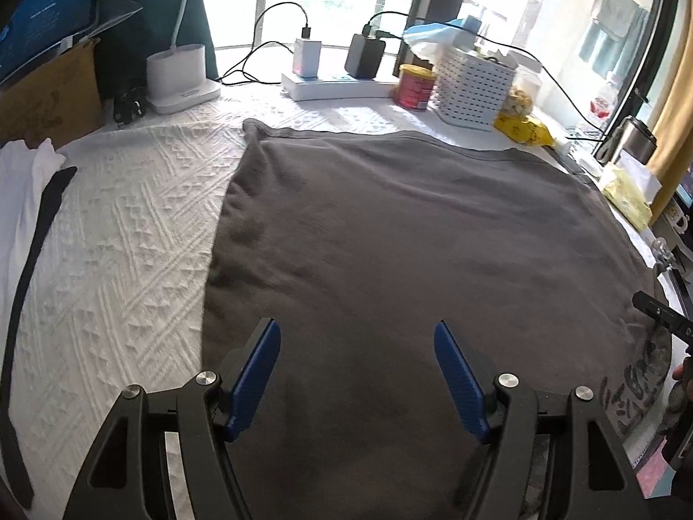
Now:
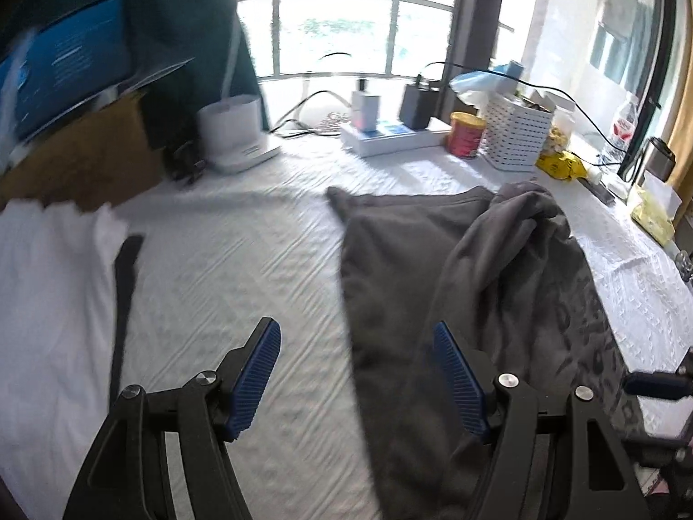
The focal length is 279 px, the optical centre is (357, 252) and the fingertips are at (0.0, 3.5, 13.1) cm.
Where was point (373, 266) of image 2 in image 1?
[264, 185]
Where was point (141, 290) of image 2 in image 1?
[59, 213]
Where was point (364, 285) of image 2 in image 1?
[245, 202]
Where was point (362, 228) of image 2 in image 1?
[265, 153]
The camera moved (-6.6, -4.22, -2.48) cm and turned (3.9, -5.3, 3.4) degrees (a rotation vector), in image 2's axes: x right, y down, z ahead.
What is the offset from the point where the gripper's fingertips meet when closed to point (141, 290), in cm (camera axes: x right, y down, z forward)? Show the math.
In image 1: (59, 213)
Lens distortion: too large to triangulate
Estimated depth ≈ 18.8 cm
Right of the camera ≈ -18.8 cm
Down from the camera ≈ 3.3 cm
Offset = (right, down, depth) - fingertips = (-18.8, 3.3, 18.8) - (0.0, 3.5, 13.1) = (-18.8, -0.2, 5.7) cm
Between the fingers? no
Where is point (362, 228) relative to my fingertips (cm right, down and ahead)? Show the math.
In image 1: (265, 153)
Lens distortion: too large to triangulate
Estimated depth ≈ 25.0 cm
Right of the camera = (x - centre x) * depth / focal length = (362 - 357) * 25.0 / 279 = 0.4 cm
Down from the camera = (y - centre y) * depth / focal length = (228 - 252) * 25.0 / 279 = -2.2 cm
Offset = (right, down, depth) - fingertips = (0.4, -2.2, 25.0) - (0.0, 3.5, 13.1) = (0.4, -5.7, 11.9) cm
Between the fingers? no
